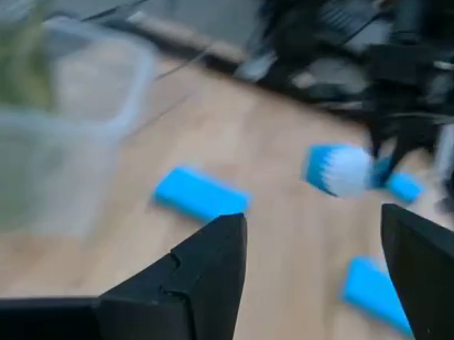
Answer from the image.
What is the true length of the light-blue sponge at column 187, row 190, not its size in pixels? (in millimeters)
99 millimeters.
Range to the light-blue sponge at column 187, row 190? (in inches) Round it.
17 inches.
